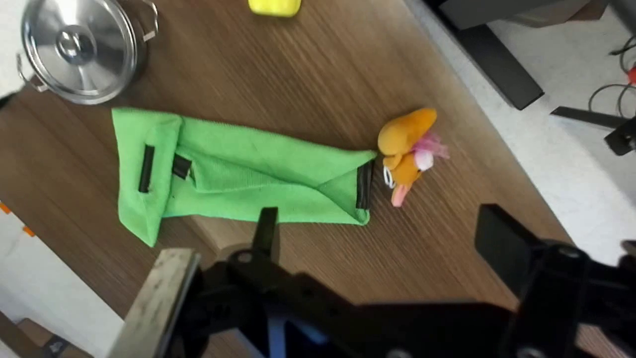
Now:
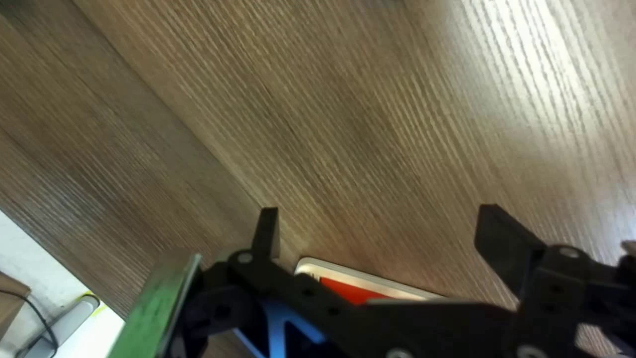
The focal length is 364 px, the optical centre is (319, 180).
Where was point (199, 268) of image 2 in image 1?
on the gripper
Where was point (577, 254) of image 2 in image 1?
on the gripper
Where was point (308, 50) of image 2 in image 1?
[319, 249]
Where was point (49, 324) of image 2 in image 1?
out of view
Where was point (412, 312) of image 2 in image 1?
on the gripper
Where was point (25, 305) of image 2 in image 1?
out of view
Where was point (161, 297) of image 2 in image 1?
on the gripper
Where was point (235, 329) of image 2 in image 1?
on the gripper
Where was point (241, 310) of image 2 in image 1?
on the gripper
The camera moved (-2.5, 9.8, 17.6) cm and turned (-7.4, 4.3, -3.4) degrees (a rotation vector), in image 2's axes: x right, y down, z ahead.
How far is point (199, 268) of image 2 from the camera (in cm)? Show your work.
Same point in image 1: it moves with the camera, so can't triangulate
Estimated depth ≈ 11.1 cm
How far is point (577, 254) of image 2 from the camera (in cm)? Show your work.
Same point in image 1: it moves with the camera, so can't triangulate
Estimated depth ≈ 11.5 cm
